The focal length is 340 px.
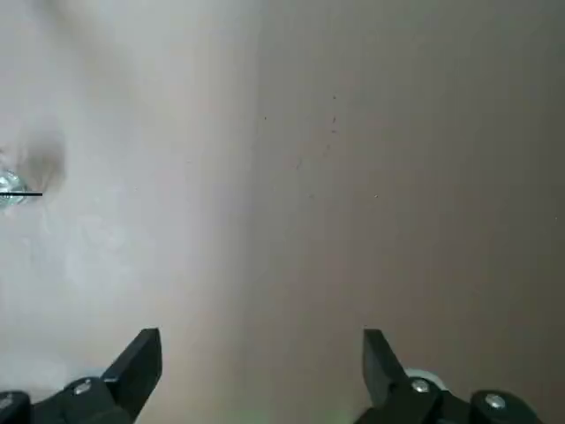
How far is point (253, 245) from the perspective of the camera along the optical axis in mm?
618

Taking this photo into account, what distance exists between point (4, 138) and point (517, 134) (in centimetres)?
90.2

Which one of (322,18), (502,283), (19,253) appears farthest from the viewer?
(19,253)

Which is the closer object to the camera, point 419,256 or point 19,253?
point 419,256

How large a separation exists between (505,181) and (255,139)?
1.419ft

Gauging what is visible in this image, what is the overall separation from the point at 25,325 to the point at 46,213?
0.23m

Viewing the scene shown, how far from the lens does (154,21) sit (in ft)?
1.90

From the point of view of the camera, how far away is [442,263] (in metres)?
0.60

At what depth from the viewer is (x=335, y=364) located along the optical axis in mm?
638

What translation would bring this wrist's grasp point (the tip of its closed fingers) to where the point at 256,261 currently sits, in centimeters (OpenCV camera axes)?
(-4.1, 3.2, 46.6)

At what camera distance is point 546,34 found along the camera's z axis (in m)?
0.54

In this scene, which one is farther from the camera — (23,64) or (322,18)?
(23,64)

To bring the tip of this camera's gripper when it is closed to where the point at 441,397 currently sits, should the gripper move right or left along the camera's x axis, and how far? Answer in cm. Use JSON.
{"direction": "right", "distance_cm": 5.1}

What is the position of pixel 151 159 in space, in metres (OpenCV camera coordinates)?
(-0.236, -0.097, 0.609)

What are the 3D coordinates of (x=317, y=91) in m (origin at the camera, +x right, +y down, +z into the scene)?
(0.057, -0.207, 0.577)

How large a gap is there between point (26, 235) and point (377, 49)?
71.9cm

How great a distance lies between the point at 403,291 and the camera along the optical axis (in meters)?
0.61

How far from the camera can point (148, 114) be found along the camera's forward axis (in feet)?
1.97

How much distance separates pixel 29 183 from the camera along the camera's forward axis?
629mm

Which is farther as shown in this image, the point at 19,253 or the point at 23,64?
the point at 19,253

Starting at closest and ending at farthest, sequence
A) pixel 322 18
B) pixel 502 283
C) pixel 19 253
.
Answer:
pixel 322 18 → pixel 502 283 → pixel 19 253

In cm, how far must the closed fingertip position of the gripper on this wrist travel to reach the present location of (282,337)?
51.3

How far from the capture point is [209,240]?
62.2cm

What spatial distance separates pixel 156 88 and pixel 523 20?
614 millimetres

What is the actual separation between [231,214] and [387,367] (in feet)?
1.72

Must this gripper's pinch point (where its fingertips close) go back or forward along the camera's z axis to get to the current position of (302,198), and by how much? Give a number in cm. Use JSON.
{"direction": "forward", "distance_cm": 44.7}

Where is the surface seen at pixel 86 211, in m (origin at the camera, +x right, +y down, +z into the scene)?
(-0.364, -0.004, 0.629)
